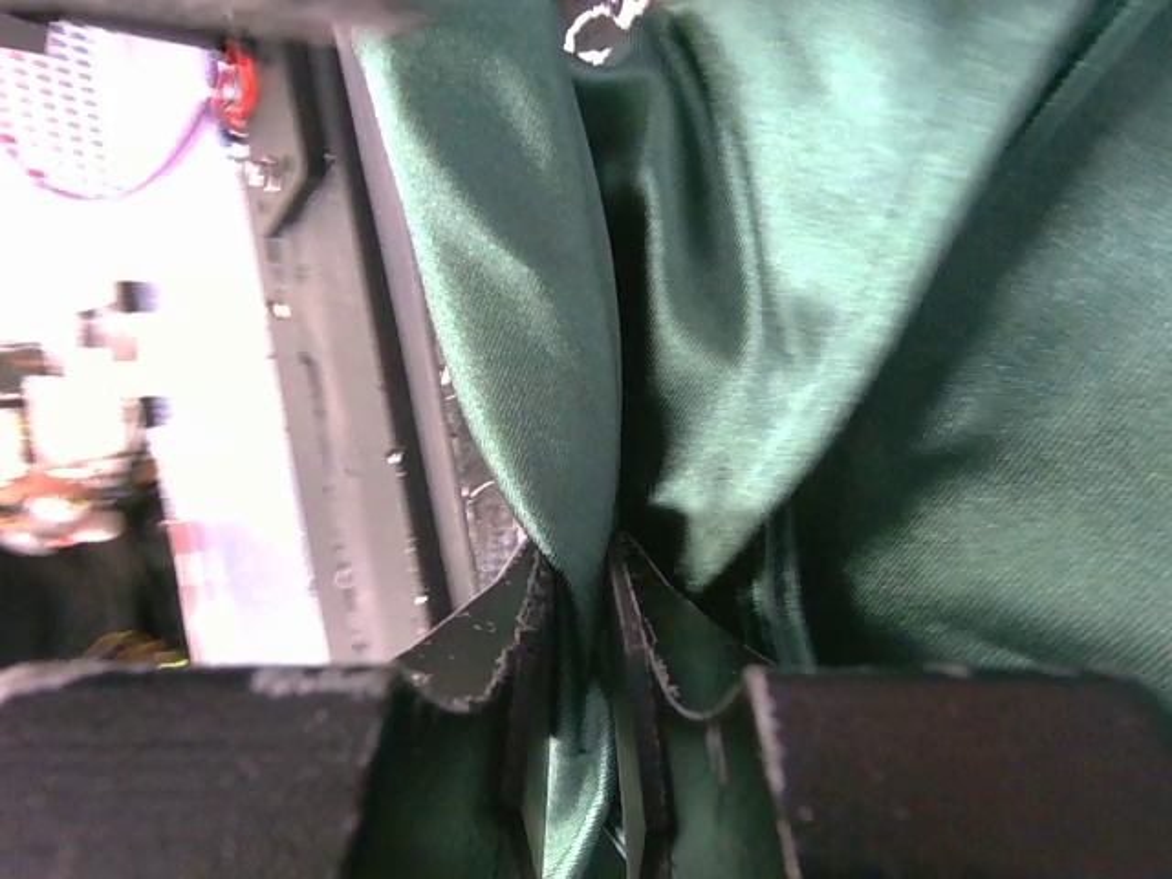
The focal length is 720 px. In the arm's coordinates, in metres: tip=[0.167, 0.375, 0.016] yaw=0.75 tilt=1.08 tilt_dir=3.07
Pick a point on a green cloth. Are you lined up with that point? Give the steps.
Green cloth: at (799, 284)
Where the gripper would land if lowered vertically: (620, 532)
Error right in the picture: about 0.053 m
Error up in the picture: about 0.050 m
Picture right, in the arm's axes = (cos(yaw), sin(yaw)) = (cos(0.75), sin(0.75)) = (0.732, 0.682)
Picture up, in the arm's axes = (-sin(yaw), cos(yaw)) = (-0.682, 0.732)
Move = error right * picture right + error up * picture up = 0.053 * (0.732, 0.682) + 0.050 * (-0.682, 0.732) = (0.005, 0.073) m
Target = tip + move = (0.167, 0.375) + (0.005, 0.073) = (0.172, 0.448) m
Distance to move = sqrt(0.005^2 + 0.073^2) = 0.073 m
Lined up (within 0.02 m)? 0.073 >= 0.02, so no
